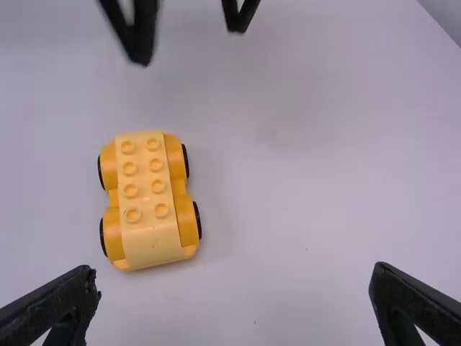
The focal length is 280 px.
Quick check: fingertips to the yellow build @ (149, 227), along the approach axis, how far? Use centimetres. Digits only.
6.1
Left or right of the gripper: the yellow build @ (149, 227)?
left
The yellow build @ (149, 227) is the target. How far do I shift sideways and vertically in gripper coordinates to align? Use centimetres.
4.8 to the left and 2.3 down
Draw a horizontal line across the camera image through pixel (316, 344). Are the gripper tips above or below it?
above
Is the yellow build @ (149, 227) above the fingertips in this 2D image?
yes
